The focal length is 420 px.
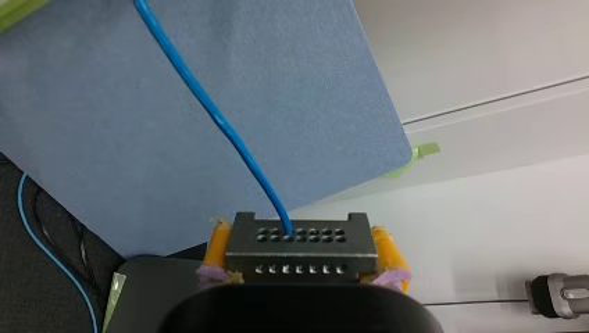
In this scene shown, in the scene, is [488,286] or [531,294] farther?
[488,286]

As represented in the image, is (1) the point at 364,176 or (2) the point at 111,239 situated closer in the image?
(1) the point at 364,176

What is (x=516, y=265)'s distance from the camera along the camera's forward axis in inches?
31.08

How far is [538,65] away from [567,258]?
356 millimetres

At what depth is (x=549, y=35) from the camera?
648mm

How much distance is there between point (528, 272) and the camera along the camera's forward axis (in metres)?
0.777

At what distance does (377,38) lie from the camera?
0.649m

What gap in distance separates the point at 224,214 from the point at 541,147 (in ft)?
1.989

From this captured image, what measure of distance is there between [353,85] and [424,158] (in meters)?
0.246

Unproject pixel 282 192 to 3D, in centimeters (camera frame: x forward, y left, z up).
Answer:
(79.5, 2.6, -2.7)

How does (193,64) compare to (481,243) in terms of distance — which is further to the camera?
(481,243)

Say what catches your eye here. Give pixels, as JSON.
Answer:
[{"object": "black drilled block connector", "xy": [299, 240]}]

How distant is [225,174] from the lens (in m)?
0.770

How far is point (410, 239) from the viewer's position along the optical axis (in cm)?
87.7

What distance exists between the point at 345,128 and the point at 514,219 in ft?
1.283

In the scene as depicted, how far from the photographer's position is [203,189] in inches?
31.22

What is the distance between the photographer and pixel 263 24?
603 mm

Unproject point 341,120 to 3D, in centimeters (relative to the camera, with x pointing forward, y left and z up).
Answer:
(69.7, -7.5, 9.7)
